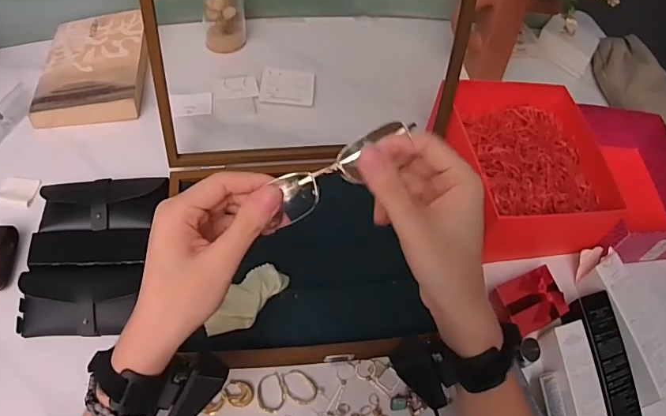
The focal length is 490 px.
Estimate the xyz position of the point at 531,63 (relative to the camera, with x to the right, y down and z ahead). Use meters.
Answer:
(0.406, -0.278, 0.880)

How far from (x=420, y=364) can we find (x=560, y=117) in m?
0.52

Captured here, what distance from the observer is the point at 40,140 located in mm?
617

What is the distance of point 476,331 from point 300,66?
21.81 inches

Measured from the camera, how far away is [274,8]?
82.6 cm

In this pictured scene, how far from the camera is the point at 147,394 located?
0.996 feet

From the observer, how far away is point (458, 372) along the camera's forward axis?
13.85 inches

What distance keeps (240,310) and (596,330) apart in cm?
42.8

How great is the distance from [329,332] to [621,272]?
39.9cm

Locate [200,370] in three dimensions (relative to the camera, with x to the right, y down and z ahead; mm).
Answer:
(-91, 118, 325)

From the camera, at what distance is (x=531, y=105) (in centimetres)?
68.8

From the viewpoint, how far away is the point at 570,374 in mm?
487

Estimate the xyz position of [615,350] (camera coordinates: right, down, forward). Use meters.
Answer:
(0.360, 0.166, 0.508)

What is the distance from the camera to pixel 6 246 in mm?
487

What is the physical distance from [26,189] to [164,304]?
42.1cm

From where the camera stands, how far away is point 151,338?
296 mm

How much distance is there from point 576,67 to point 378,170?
77.7 cm

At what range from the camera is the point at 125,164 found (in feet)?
2.00
